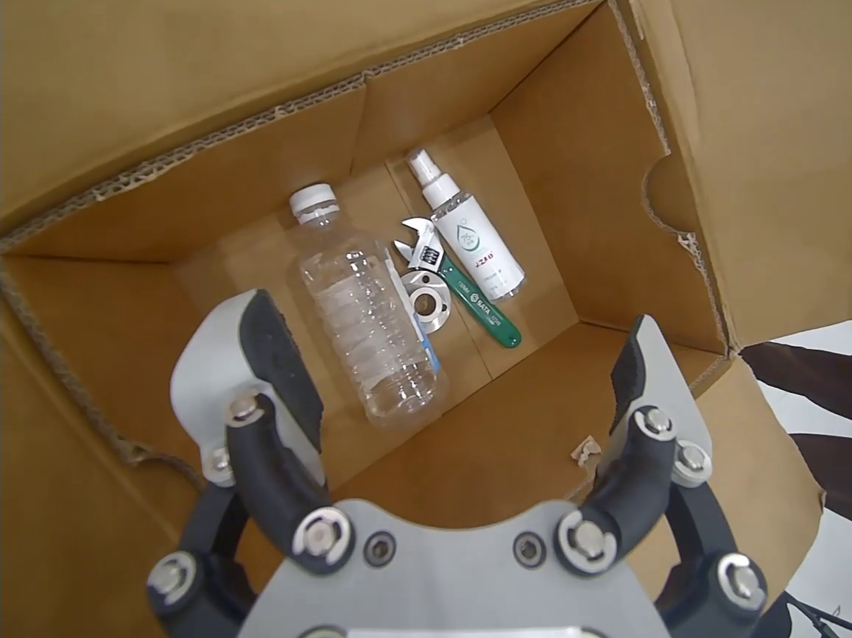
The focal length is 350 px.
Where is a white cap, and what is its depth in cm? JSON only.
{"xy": [309, 196], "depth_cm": 22.7}
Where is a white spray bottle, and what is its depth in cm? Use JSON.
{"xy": [466, 229], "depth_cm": 27.0}
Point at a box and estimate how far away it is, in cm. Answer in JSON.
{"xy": [685, 161], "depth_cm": 18.7}
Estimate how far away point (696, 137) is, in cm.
18.3
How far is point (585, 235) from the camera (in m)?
0.277
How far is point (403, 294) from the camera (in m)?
0.255
